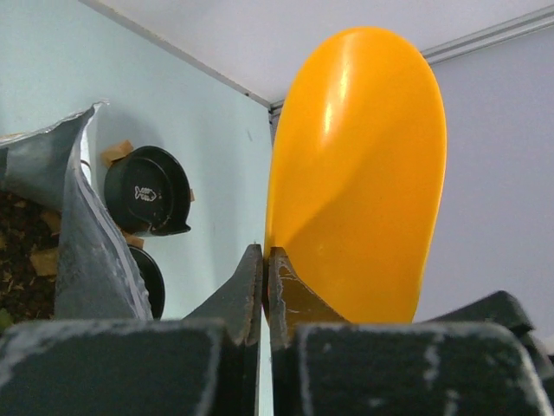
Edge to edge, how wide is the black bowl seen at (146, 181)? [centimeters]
12.8cm
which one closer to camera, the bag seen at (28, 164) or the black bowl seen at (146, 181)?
The bag
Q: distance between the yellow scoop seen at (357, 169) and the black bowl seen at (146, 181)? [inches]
18.0in
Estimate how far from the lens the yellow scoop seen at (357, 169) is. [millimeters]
141mm
